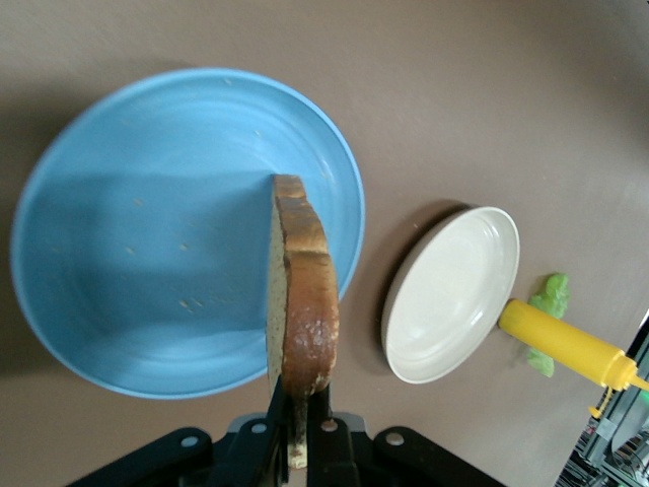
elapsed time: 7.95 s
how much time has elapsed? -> 7.95 s have elapsed.
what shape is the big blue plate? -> The blue plate is round.
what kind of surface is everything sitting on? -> a plain brownish tabletop
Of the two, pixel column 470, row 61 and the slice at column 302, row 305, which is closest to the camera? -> the slice at column 302, row 305
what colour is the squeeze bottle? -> yellow
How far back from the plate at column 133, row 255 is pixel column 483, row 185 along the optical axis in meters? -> 0.183 metres
